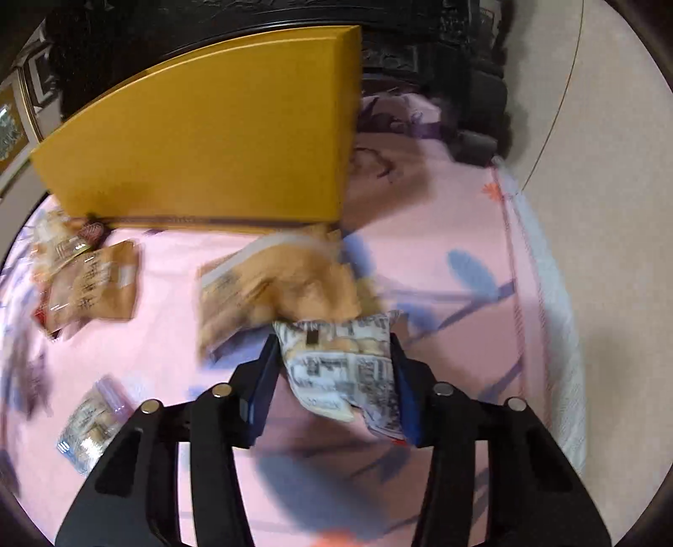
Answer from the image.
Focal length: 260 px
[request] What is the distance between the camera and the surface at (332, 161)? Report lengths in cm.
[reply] Depth: 11.0 cm.
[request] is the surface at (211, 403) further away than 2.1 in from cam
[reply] Yes.
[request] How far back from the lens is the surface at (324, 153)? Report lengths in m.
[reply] Roughly 0.107 m from the viewpoint.
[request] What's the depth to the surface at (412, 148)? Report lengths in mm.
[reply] Depth: 236 mm.
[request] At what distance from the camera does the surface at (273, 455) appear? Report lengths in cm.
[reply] Somewhere near 9.6 cm.
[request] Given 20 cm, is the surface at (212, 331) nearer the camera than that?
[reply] Yes.
